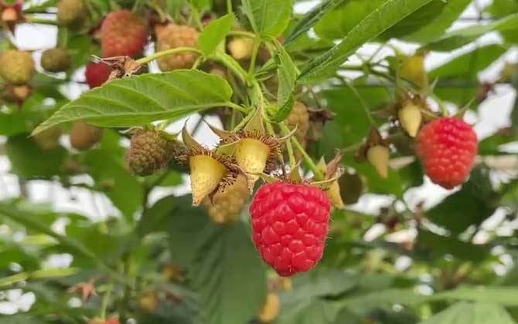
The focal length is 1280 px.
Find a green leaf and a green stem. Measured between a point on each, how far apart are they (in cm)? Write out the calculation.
Green leaf: pixel (145, 99), depth: about 34.3 cm
Green stem: pixel (167, 54), depth: about 37.1 cm
Gap in the image plane: about 1.5 cm
Depth gap = 37.1 - 34.3 = 2.8 cm
Distance = sqrt(gap in the image plane^2 + depth gap^2) = sqrt(1.5^2 + 2.8^2) = 3.2 cm
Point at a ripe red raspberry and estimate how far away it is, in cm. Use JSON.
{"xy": [290, 225], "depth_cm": 34.7}
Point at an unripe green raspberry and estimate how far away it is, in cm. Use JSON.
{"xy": [148, 152], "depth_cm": 37.6}
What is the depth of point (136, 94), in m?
0.34
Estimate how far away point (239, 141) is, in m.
0.35
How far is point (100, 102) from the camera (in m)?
0.34
